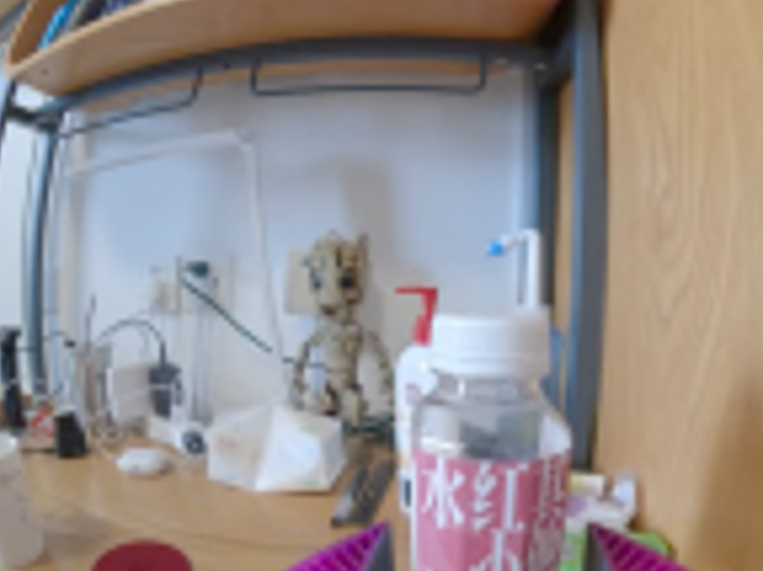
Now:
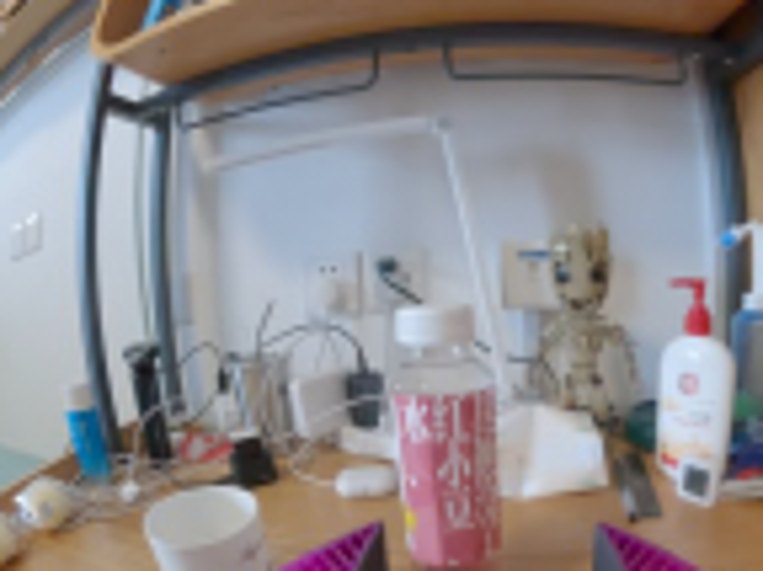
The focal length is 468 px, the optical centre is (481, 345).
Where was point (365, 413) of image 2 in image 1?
[162, 403]
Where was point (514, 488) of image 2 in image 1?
[249, 480]
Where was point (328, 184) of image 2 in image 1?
[163, 190]
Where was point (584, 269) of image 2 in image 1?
[334, 276]
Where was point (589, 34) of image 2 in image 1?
[389, 46]
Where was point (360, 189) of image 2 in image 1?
[186, 196]
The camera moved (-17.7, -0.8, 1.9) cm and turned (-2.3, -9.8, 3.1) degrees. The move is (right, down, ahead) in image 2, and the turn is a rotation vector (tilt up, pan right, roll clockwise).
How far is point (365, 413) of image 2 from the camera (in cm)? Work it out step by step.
Match in image 1: (162, 403)
Lens distortion: too large to triangulate
Depth ≈ 53.7 cm
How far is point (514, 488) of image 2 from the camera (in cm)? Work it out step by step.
Match in image 1: (249, 480)
Lens distortion: too large to triangulate
Depth ≈ 41.9 cm
